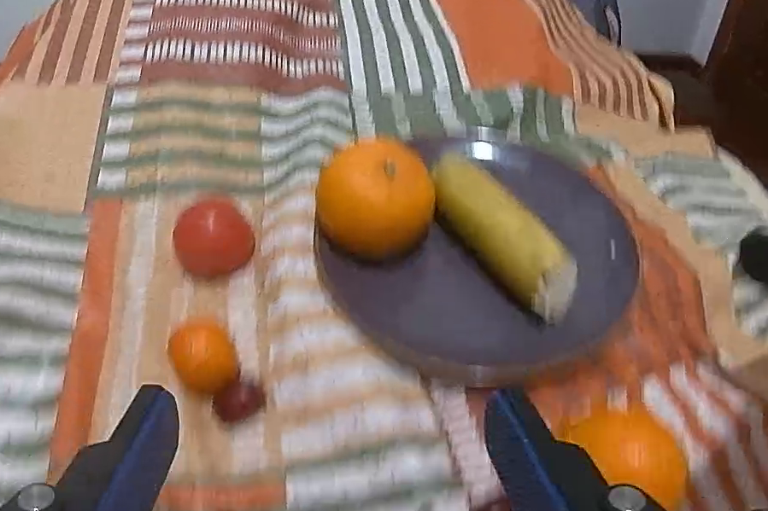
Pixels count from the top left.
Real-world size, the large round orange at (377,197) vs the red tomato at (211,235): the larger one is the large round orange.
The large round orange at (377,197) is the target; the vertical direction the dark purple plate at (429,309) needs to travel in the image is up.
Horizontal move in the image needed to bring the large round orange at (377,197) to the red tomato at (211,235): left.
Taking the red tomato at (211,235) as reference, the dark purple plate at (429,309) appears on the right side in the photo.
